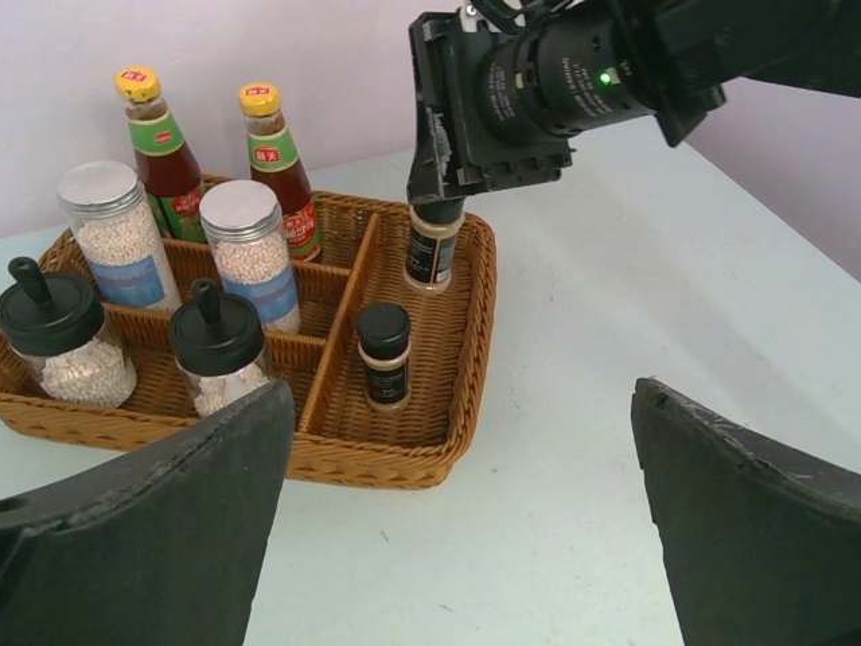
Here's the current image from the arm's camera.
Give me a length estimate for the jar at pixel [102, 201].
approx. 123 mm
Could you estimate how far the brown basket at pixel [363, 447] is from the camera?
approx. 422 mm
